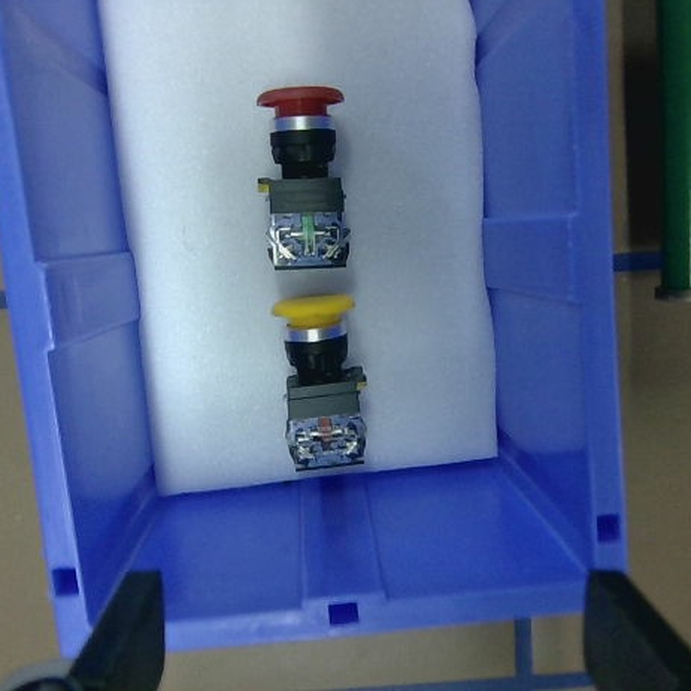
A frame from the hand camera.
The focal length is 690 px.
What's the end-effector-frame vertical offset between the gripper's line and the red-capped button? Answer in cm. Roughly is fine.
Aligning the fingers with the red-capped button, as seen in the wrist camera, takes a vertical move of 14 cm up.

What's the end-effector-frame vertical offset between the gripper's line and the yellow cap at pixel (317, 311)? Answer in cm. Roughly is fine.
Aligning the fingers with the yellow cap at pixel (317, 311), as seen in the wrist camera, takes a vertical move of 5 cm up.

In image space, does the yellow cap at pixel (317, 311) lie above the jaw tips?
Yes.

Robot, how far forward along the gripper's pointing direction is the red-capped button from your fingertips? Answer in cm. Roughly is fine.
Along where the gripper points, the separation between its tips and the red-capped button is 15 cm.

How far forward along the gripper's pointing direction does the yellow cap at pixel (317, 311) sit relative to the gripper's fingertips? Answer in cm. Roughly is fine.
Ignoring sideways offset, the yellow cap at pixel (317, 311) is ahead of the fingertips along the gripper's pointing direction by 15 cm.

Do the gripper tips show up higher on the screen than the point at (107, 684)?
Yes.

